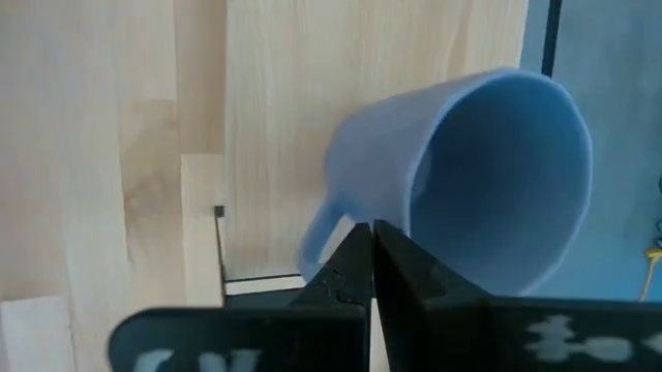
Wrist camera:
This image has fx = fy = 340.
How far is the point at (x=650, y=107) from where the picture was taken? Approximately 1.930 metres
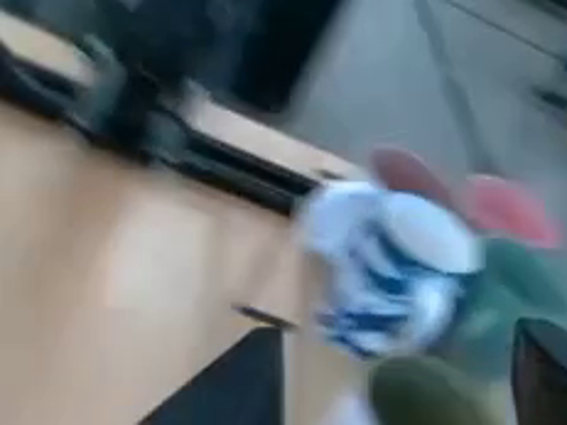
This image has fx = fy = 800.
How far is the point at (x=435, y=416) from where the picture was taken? Approximately 0.454 metres
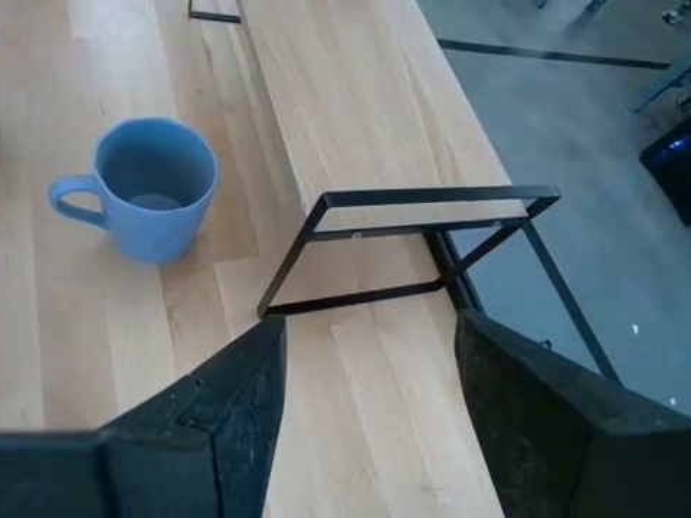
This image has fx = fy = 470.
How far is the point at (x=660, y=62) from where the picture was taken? Approximately 3.538 metres
